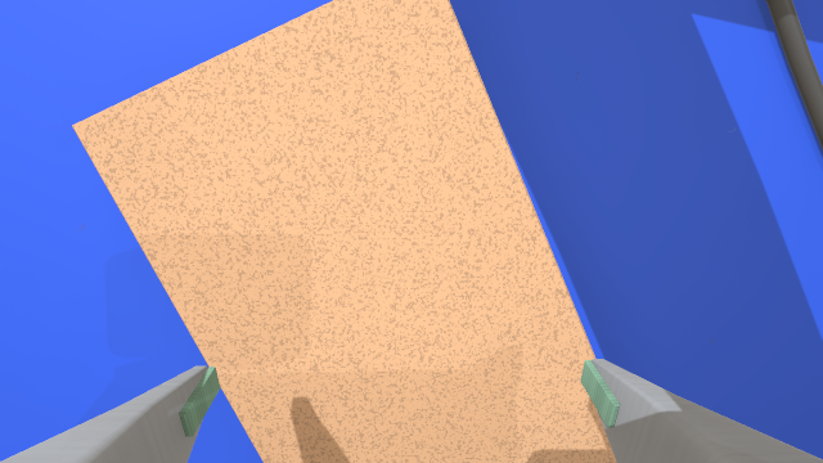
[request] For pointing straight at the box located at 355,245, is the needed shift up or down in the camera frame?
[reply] up
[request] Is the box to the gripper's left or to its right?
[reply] left
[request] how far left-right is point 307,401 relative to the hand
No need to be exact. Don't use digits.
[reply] three centimetres to the left
